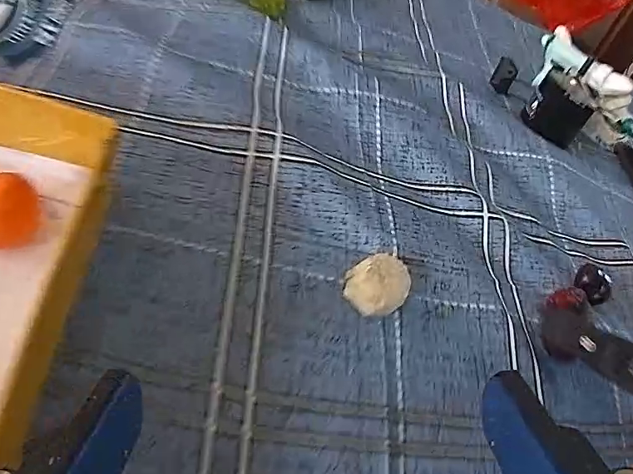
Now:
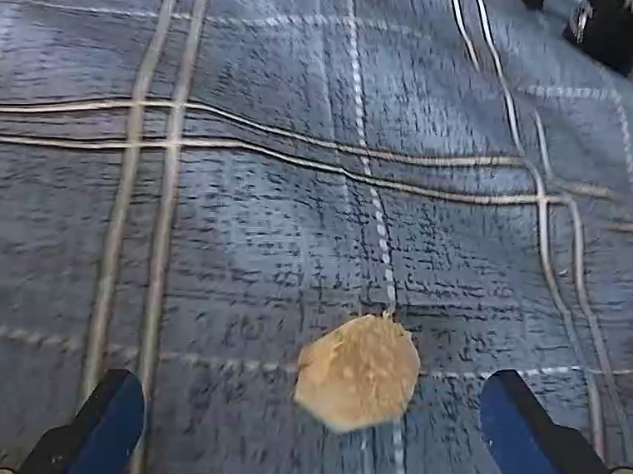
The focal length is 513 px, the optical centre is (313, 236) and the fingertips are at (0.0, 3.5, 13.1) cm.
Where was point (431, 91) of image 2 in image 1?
[422, 144]
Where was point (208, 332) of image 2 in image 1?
[298, 256]
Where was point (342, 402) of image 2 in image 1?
[370, 292]
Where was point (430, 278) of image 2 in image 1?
[416, 246]
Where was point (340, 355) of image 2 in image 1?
[370, 271]
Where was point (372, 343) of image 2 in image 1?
[386, 267]
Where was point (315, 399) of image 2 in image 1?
[356, 291]
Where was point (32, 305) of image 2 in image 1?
[197, 231]
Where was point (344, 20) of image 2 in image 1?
[372, 94]
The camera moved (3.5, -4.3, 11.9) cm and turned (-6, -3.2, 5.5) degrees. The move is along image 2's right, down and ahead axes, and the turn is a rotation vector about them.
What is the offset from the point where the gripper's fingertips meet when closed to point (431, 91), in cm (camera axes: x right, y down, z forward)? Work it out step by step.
In image 1: (422, 144)
Lens distortion: too large to triangulate
Estimated depth ≈ 20.1 cm
Right of the camera ≈ 4.9 cm
Down from the camera ≈ -6.0 cm
Offset = (right, down, depth) - fingertips = (4.9, -6.0, 20.1) - (0.0, 3.5, 13.1) = (4.9, -9.5, 7.0) cm
Would closing now pinch that exact spot? no
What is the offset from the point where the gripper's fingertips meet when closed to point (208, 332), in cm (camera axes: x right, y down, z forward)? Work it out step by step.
In image 1: (298, 256)
Lens distortion: small
Without the rotation = (298, 256) rotated by (6, 3.2, -5.5) degrees = (326, 202)
Disparity in y = 202 - 332 = -130 px
Pixels from centre = 202 - 236 = -34 px
Depth = (focal length * move down - pixels from centre * move ahead) / disparity = (513 * (-4.3) - (-34) * 11.9) / (-130) = (-2205.9 - (-404.6)) / (-130) = -1801.3 / (-130) = 13.9 cm
Right of the camera = (x - centre x) * depth / focal length = (208 - 313) * 13.9 / 513 = -2.8 cm
Down from the camera = (y - centre y) * depth / focal length = (332 - 236) * 13.9 / 513 = 2.6 cm
Offset = (right, down, depth) - fingertips = (-2.8, 2.6, 13.9) - (0.0, 3.5, 13.1) = (-2.8, -0.9, 0.8) cm
Would closing now pinch that exact spot? maybe
